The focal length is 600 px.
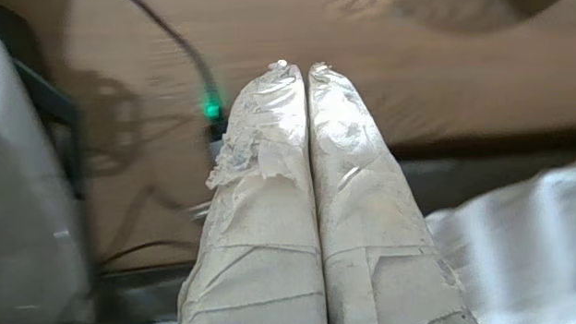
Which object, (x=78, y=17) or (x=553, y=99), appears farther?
(x=553, y=99)

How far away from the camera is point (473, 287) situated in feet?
2.68

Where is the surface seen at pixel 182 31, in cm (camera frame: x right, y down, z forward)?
(-16.7, -20.6, 91.9)

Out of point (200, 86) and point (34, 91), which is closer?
point (34, 91)

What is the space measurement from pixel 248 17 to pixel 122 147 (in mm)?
299

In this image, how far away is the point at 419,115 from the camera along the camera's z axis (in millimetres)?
1146

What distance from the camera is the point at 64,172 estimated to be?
2.584 feet

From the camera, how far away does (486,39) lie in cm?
110.3

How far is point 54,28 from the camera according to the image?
2.807 feet

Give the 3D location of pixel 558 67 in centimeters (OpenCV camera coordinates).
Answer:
(52.8, -18.7, 118.7)

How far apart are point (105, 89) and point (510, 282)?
65.6 centimetres

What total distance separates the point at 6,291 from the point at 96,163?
0.25 metres

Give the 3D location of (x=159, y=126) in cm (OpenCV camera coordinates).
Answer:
(-21.5, -5.9, 98.0)

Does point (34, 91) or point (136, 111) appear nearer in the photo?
point (34, 91)

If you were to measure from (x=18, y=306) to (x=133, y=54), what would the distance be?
0.40 meters

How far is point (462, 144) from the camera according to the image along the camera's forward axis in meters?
1.21

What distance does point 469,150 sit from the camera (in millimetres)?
1225

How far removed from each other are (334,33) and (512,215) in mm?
403

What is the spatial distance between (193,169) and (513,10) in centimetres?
64.6

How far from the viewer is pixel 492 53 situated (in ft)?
3.69

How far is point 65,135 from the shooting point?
0.78 metres
